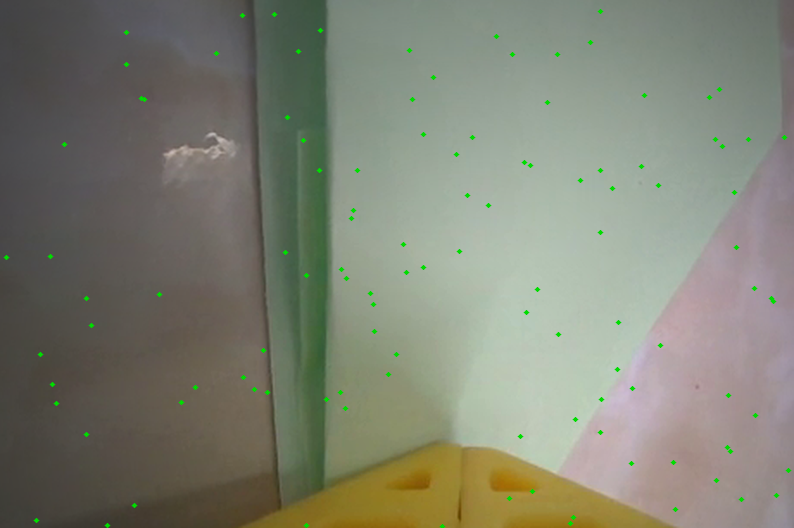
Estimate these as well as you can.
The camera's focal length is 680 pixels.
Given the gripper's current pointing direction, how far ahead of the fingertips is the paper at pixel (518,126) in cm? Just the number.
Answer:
2.4
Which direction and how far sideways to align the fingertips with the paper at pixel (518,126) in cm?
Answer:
0.8 to the right
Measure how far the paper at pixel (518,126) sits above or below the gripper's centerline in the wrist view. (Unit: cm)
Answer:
4.3 up
